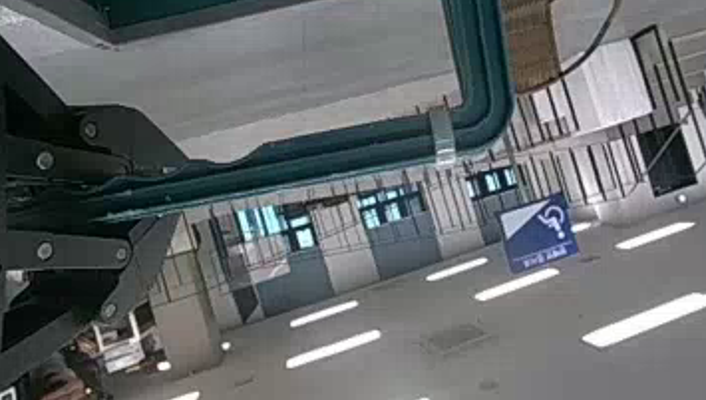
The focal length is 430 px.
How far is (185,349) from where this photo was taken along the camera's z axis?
6.153 metres

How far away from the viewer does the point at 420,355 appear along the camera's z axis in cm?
452.1

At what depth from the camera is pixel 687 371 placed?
9.188 feet

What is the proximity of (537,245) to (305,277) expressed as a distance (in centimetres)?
500.6

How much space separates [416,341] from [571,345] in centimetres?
173.9

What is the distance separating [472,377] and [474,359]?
325mm

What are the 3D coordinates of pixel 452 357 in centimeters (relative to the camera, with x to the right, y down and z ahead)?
(97.8, 154.7, 420.2)

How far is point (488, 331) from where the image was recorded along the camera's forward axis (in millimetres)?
4480

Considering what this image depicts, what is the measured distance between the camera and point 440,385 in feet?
12.417

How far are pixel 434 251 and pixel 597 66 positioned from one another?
4.465 meters

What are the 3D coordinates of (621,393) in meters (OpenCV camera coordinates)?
(1.811, 1.306, 2.829)

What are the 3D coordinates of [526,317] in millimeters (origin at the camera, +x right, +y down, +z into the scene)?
(1847, 1256, 4534)

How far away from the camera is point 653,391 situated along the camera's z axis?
2736 mm

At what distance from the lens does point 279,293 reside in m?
7.877

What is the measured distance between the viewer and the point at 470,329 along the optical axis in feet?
15.437

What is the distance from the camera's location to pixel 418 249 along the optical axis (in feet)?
26.674
